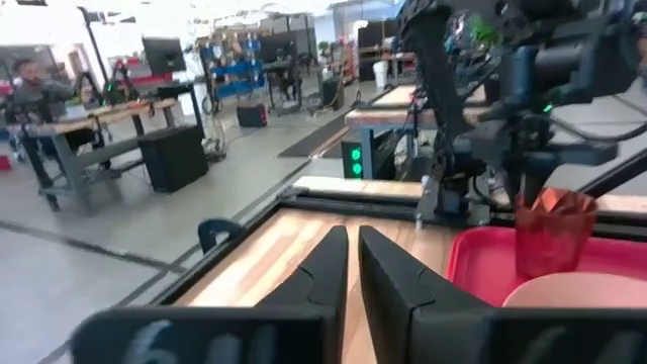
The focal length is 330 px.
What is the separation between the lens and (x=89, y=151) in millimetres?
3156

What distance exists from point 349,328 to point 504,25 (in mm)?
407

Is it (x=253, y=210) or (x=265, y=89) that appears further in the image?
(x=265, y=89)

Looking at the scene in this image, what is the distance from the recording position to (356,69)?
502.1 centimetres

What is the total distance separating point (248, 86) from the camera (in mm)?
5239

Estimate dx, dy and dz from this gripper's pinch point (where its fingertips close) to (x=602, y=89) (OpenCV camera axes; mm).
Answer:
(253, -110, 198)

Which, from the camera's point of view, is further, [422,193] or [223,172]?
[223,172]

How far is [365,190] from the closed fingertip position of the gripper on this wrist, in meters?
0.66

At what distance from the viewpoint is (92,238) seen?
8.579ft

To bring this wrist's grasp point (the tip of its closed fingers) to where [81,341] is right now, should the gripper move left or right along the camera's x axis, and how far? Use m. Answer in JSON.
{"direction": "left", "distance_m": 0.037}

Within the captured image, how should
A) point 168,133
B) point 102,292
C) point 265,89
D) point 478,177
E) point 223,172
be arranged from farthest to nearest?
point 265,89 → point 223,172 → point 168,133 → point 102,292 → point 478,177

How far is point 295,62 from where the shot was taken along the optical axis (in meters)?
5.05

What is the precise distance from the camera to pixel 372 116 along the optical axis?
1655mm

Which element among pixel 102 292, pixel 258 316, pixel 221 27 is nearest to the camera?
pixel 258 316

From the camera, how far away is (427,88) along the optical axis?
1.877ft

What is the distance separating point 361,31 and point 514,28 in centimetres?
496.1

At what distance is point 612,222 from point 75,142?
3.77 metres

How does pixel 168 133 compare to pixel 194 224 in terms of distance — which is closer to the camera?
pixel 194 224

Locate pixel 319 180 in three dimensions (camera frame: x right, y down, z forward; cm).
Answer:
(-1.5, -1.3, 86.2)

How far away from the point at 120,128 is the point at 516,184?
13.954ft

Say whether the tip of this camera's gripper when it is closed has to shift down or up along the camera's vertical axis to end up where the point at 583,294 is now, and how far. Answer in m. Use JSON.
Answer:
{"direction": "down", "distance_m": 0.113}

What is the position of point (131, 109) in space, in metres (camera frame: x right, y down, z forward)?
(-1.956, -0.765, 3.279)

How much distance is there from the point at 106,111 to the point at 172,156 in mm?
695

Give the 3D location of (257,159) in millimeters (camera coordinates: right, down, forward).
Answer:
(-834, -320, 3995)

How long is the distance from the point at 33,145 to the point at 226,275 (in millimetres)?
3527

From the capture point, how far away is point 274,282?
0.52 meters

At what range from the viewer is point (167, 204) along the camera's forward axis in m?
3.06
